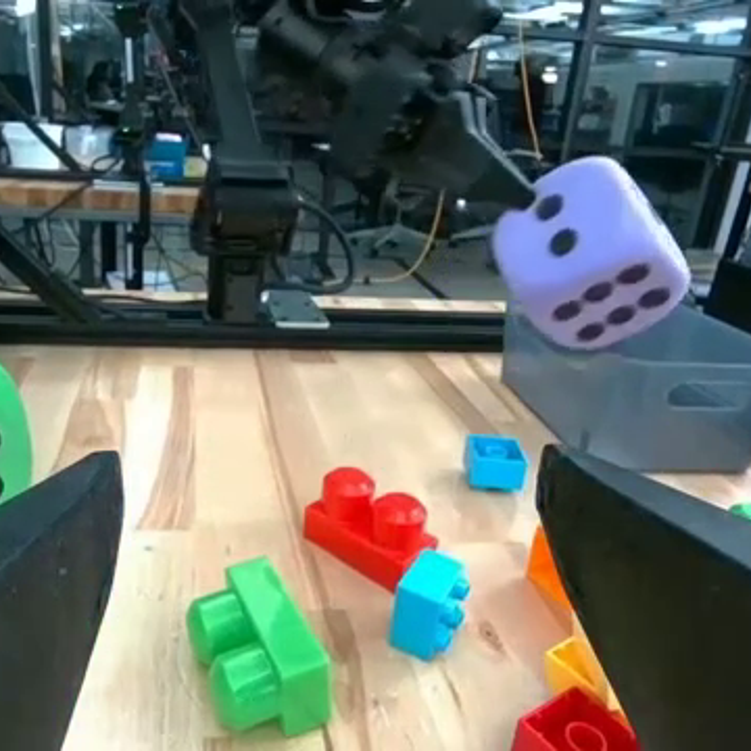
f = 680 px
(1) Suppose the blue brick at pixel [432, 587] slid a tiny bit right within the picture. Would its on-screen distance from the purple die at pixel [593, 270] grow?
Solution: no
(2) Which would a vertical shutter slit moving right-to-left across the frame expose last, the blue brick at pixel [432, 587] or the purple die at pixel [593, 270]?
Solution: the blue brick
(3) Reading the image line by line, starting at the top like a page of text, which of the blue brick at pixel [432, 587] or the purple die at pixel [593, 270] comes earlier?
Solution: the purple die
